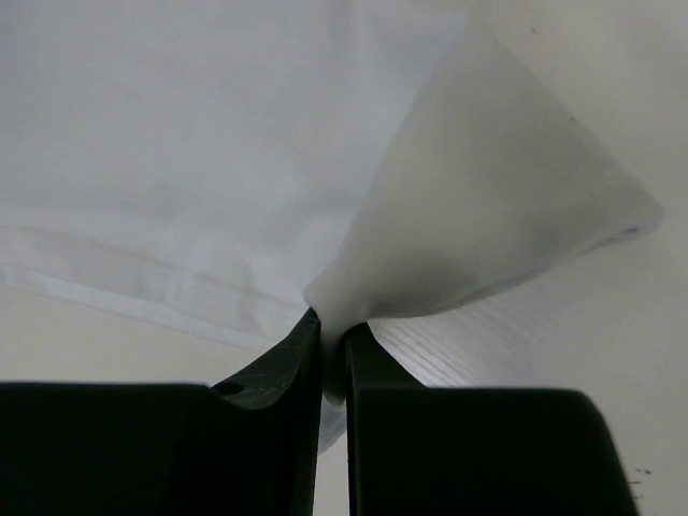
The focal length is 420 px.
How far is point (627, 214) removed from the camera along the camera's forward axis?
0.19 metres

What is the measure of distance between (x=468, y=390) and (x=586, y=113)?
0.18m

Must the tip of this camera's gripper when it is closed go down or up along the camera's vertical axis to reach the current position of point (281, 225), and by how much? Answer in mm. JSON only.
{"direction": "up", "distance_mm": 33}

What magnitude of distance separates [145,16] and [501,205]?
0.17 metres

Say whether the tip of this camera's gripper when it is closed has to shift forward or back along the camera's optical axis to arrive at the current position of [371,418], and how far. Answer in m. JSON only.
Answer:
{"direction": "back", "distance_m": 0.117}

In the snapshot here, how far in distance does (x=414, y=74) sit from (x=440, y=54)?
13 mm

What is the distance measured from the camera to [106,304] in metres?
0.23

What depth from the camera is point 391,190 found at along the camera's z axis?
7.59 inches

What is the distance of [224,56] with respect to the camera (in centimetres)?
17.6

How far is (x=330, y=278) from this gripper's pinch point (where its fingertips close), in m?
0.06

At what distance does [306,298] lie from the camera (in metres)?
0.21

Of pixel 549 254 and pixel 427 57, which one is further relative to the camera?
pixel 549 254

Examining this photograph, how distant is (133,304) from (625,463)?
0.30m

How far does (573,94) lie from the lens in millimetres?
174

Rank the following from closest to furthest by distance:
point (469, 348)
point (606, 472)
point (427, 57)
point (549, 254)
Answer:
point (606, 472)
point (427, 57)
point (549, 254)
point (469, 348)

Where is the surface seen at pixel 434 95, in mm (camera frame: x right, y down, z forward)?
(34, -67, 176)

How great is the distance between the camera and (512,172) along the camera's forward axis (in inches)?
7.23

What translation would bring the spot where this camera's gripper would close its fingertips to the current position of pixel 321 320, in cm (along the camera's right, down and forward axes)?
(-0.3, 0.0, -2.8)

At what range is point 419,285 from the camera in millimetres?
202

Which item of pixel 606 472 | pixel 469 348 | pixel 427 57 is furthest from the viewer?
pixel 469 348

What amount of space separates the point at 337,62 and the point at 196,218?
0.323 ft

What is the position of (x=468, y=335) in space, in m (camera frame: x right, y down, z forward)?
(0.060, 0.043, 0.222)

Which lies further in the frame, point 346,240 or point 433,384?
point 433,384

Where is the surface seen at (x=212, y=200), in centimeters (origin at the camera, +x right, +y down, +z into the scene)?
(-6.8, -2.6, 20.1)

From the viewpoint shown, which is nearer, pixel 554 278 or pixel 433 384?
pixel 554 278

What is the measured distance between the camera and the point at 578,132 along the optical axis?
0.18m

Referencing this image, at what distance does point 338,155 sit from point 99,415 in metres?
0.17
